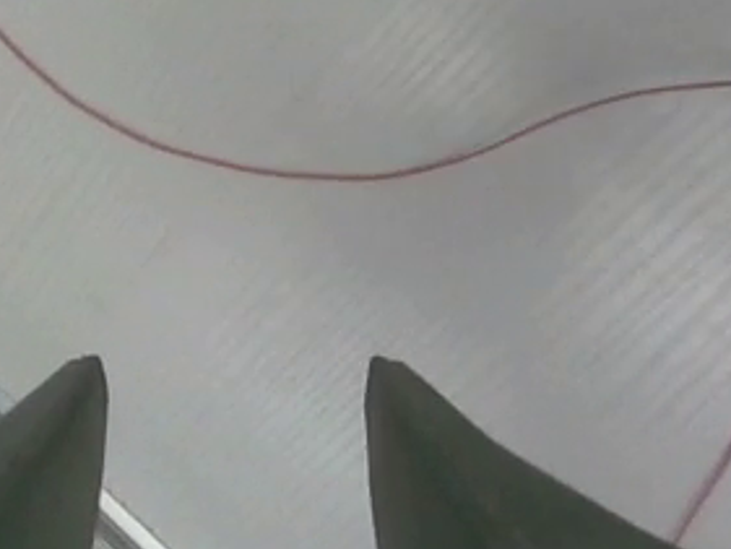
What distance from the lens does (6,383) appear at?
309mm

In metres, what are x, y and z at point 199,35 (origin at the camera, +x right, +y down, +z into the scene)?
(-0.047, -0.067, 0.280)

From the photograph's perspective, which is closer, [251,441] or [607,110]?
[607,110]

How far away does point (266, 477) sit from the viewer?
30.1 centimetres

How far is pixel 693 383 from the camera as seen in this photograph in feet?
0.910

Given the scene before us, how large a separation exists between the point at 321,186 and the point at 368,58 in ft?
0.120

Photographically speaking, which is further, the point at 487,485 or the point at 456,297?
the point at 456,297

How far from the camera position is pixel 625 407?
281 millimetres

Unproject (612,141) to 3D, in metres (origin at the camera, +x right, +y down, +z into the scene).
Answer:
(0.062, -0.034, 0.269)

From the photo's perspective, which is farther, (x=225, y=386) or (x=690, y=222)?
(x=225, y=386)

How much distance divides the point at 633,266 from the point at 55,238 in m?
0.164

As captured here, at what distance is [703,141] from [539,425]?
3.36 inches

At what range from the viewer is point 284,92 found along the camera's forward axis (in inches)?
11.00

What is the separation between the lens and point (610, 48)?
0.871 ft

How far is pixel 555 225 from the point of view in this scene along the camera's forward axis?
0.903 ft

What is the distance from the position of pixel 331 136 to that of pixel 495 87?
0.045 meters

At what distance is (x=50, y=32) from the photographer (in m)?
0.286

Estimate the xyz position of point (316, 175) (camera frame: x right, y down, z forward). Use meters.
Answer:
(-0.014, -0.027, 0.281)

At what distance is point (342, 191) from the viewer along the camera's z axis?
0.282 m

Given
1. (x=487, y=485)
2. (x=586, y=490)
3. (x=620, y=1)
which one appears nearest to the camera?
(x=487, y=485)

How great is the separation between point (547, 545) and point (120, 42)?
0.233 meters

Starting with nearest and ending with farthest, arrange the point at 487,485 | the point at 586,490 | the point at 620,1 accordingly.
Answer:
the point at 487,485 < the point at 620,1 < the point at 586,490

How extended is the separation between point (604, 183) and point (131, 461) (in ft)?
0.525
